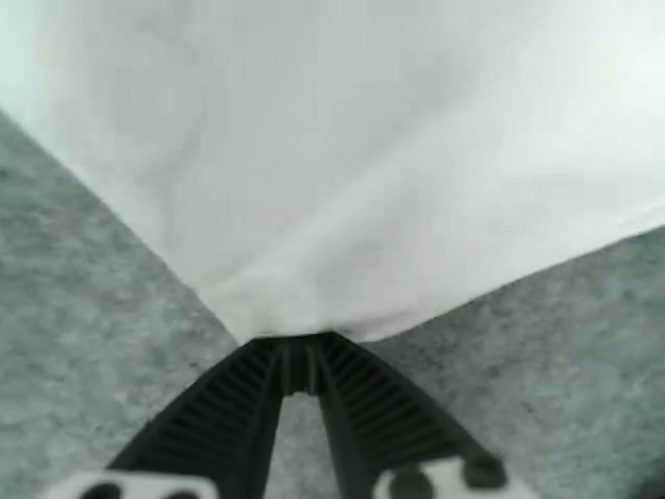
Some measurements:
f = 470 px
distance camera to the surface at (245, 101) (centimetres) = 10.8
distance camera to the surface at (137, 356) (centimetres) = 15.5
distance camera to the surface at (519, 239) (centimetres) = 12.9
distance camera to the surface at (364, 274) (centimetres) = 13.2
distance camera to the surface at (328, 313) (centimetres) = 13.7
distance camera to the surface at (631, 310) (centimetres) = 15.5
